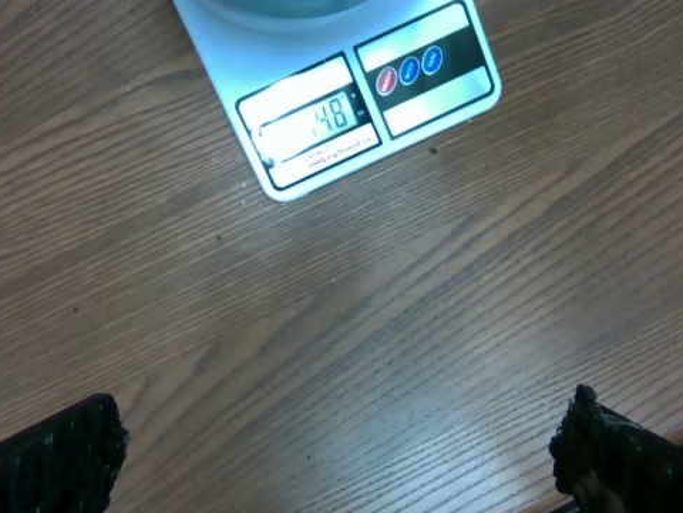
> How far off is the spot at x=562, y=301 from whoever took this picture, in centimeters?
~29.6 cm.
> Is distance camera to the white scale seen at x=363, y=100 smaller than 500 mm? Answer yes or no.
Yes.
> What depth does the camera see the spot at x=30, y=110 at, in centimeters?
~27.7 cm.
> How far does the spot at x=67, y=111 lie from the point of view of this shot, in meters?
~0.278 m.
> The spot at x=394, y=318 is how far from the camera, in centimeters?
~29.4 cm.
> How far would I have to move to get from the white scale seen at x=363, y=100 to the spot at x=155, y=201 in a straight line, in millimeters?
~139 mm.
